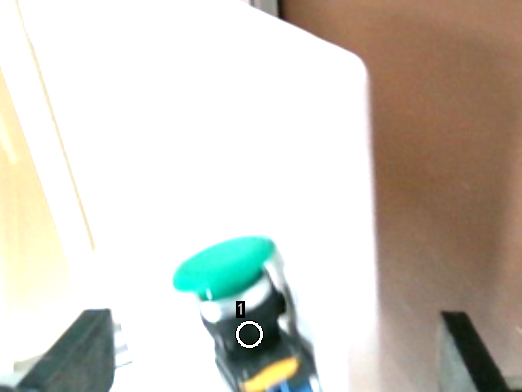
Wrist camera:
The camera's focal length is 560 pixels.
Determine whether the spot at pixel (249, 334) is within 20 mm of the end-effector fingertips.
no
